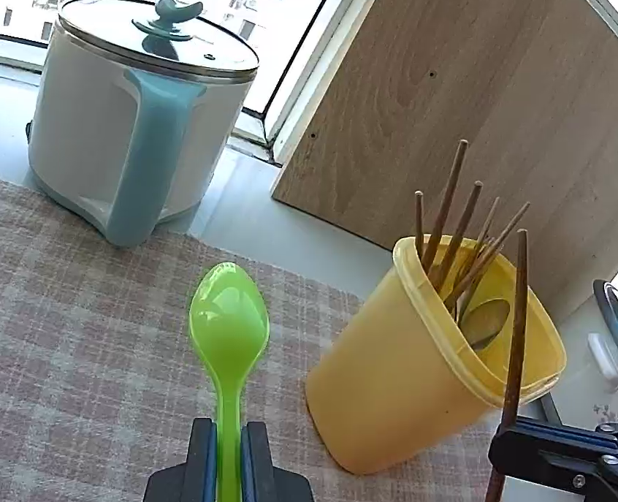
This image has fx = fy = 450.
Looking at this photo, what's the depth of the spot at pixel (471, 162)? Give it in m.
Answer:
Close to 0.500m.
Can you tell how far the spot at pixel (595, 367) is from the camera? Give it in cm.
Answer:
It's roughly 42.0cm from the lens.
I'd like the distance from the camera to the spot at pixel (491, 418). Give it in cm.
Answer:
Its depth is about 41.6cm.
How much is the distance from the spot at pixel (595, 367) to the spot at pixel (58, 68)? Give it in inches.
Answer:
About 22.7in apart.
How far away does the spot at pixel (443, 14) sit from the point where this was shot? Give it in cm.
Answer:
Somewhere near 40.8cm.
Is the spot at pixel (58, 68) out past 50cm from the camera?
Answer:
no
